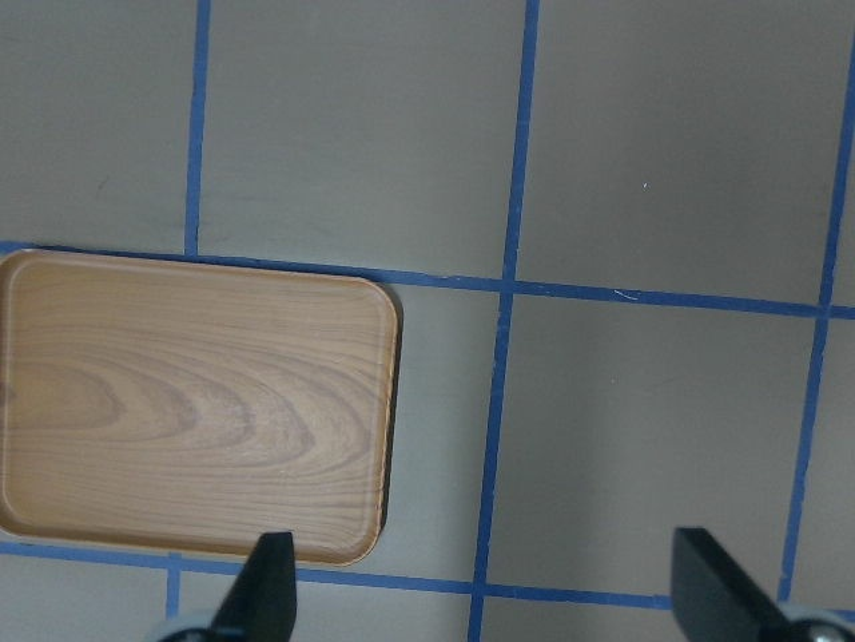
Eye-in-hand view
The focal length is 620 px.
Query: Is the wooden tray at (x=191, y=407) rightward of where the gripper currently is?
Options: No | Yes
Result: No
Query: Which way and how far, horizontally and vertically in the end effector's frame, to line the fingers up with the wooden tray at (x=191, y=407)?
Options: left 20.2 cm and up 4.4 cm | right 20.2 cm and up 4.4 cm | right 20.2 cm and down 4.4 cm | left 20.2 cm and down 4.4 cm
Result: left 20.2 cm and down 4.4 cm
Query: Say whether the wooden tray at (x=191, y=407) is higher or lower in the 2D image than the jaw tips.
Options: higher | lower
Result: higher
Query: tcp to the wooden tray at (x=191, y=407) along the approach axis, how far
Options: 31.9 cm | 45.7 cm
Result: 31.9 cm
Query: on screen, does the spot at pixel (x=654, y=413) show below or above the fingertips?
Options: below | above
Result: above
